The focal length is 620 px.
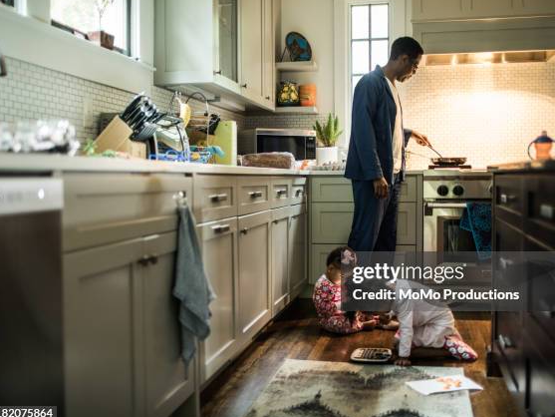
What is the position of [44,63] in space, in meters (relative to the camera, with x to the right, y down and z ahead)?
(-0.92, -0.57, 2.45)

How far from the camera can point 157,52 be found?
11.5 feet

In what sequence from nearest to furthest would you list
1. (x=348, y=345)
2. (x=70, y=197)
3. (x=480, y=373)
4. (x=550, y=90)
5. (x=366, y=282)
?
(x=70, y=197) < (x=480, y=373) < (x=348, y=345) < (x=366, y=282) < (x=550, y=90)

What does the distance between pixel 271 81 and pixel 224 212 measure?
7.98ft

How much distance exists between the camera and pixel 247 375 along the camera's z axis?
2.78 meters

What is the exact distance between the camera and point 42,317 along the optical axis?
1306 mm

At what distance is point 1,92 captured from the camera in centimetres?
224

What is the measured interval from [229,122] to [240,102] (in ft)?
3.06

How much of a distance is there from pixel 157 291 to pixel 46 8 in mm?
1298

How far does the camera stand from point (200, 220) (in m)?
2.29

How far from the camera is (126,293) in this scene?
171cm

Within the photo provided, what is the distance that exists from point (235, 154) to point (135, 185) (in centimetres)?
195

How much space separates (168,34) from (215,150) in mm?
742

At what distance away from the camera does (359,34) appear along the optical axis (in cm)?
499

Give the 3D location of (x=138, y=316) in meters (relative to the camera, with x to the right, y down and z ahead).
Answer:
(-0.40, 0.31, 1.77)

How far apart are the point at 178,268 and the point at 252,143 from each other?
9.03ft

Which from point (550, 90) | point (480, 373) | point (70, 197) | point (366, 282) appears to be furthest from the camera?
point (550, 90)

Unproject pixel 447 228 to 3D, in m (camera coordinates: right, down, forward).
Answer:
(1.16, 0.14, 4.17)

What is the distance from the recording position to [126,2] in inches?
127

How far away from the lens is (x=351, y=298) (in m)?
3.70

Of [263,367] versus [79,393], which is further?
[263,367]

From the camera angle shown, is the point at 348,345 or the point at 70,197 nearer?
the point at 70,197
